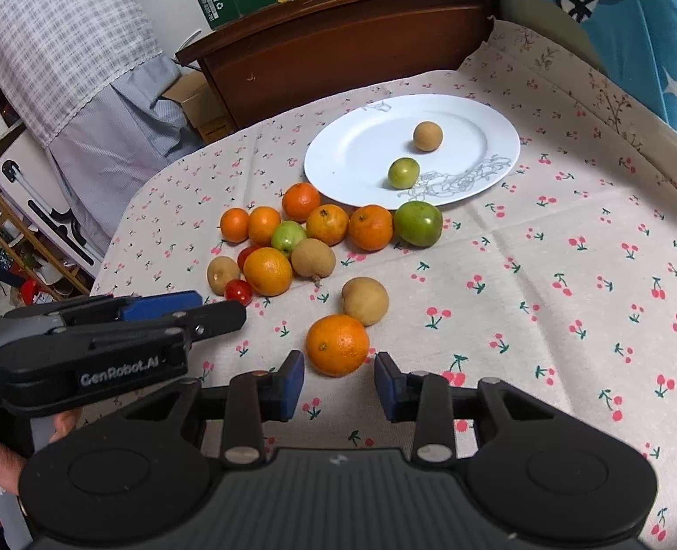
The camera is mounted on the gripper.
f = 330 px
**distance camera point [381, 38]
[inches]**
14.8

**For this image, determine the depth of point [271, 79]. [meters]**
0.433

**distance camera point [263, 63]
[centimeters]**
41.0

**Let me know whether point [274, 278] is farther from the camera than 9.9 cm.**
Yes.

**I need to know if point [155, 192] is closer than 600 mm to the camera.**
Yes.

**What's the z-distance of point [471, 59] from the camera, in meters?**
0.362

